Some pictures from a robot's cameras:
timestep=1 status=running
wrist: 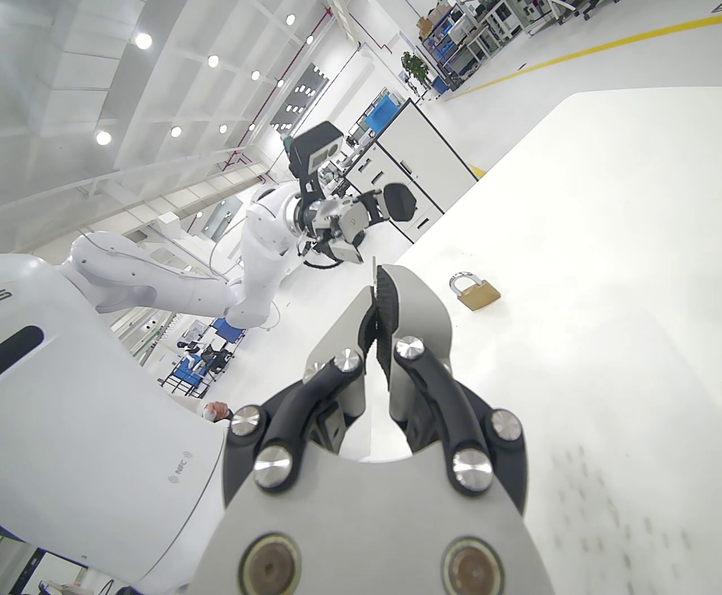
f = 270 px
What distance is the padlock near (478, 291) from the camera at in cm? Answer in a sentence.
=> The estimated depth of the padlock near (478, 291) from the camera is 34.7cm.
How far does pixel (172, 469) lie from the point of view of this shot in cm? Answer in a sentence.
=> Looking through the camera, pixel (172, 469) is about 31.6cm away.
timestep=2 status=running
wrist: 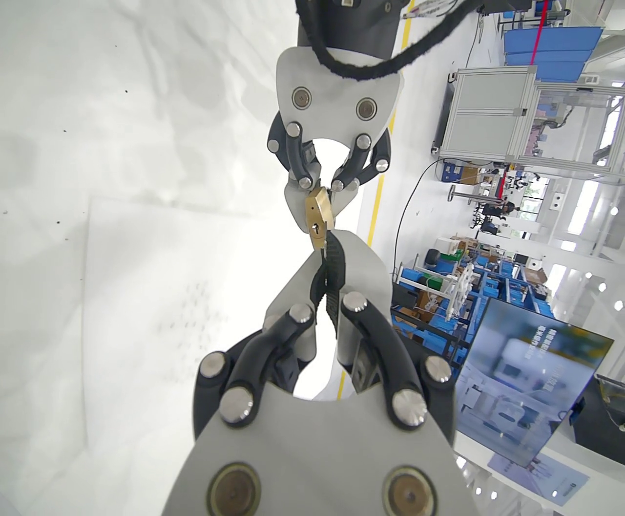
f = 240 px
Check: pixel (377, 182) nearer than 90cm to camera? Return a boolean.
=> False
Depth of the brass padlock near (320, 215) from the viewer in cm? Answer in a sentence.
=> The brass padlock near (320, 215) sits 16.2cm from the camera.
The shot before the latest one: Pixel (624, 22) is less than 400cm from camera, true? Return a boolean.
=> True
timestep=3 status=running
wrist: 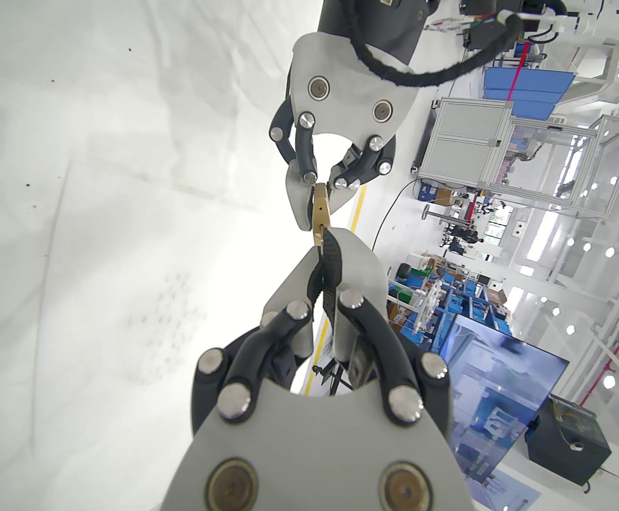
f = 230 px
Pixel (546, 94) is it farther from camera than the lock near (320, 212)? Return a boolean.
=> True
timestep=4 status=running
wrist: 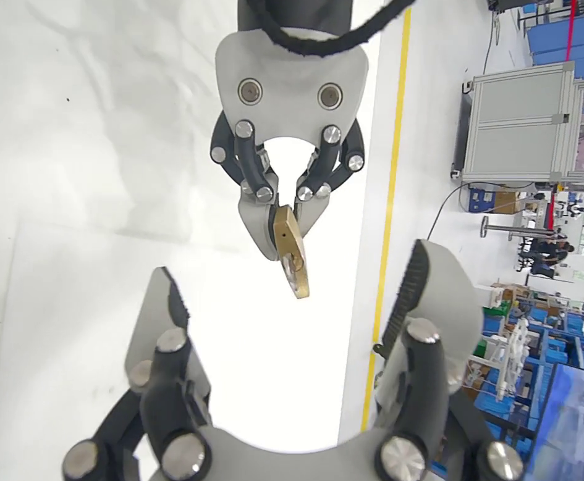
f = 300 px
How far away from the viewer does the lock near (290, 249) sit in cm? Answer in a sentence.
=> The photo places the lock near (290, 249) at a depth of 16.1cm.
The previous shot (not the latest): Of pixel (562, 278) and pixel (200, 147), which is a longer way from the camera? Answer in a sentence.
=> Of pixel (562, 278) and pixel (200, 147), the more distant from the viewpoint is pixel (562, 278).
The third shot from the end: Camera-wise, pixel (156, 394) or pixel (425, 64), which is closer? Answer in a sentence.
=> Comparing how far pixel (156, 394) and pixel (425, 64) are from the camera, the nearer is pixel (156, 394).
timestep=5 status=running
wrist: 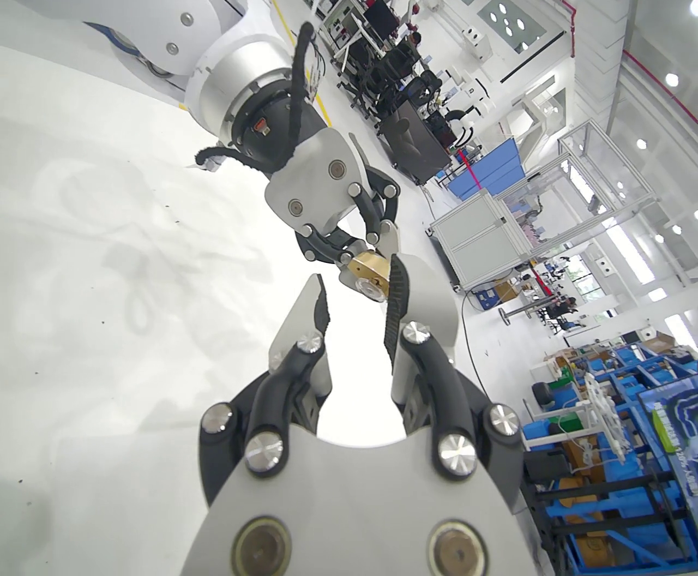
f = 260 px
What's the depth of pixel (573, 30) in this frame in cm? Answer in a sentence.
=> The range from the camera to pixel (573, 30) is 450.4cm.
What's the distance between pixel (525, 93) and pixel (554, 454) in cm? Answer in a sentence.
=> Pixel (525, 93) and pixel (554, 454) are 708.0cm apart.
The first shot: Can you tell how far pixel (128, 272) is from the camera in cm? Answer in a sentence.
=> The camera sees pixel (128, 272) at a depth of 43.4cm.
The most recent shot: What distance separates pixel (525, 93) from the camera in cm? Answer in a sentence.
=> Measured from the camera, pixel (525, 93) is 558.3cm away.
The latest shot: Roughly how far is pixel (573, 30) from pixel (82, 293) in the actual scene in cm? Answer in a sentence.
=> Pixel (573, 30) and pixel (82, 293) are 789.9cm apart.
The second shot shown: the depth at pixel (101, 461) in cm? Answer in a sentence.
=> Pixel (101, 461) appears at a camera distance of 24.0cm.
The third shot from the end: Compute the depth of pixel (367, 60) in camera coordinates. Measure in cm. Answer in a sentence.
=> The estimated depth of pixel (367, 60) from the camera is 11.3cm.
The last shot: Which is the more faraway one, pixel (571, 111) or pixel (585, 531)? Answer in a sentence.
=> Looking at pixel (571, 111) and pixel (585, 531), the one further back is pixel (571, 111).
